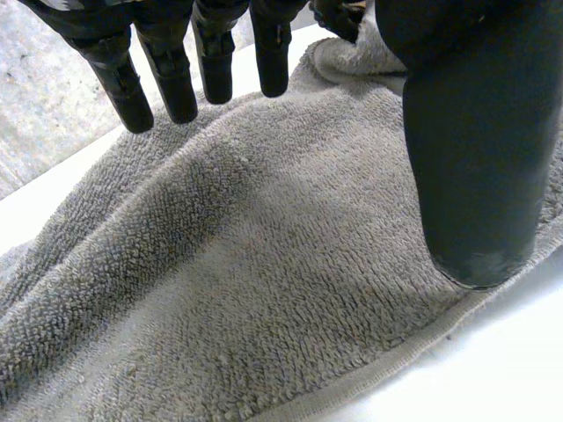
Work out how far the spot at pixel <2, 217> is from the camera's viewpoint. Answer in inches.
18.8 inches or so.
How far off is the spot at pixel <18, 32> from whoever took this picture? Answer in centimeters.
It's roughly 55.9 centimeters from the lens.
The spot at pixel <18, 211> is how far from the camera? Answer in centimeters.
I'd estimate 47.8 centimeters.
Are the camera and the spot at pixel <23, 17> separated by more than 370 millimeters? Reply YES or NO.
YES
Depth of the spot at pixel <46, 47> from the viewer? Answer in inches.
Maybe 23.2 inches.
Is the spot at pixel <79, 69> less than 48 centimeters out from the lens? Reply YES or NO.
NO
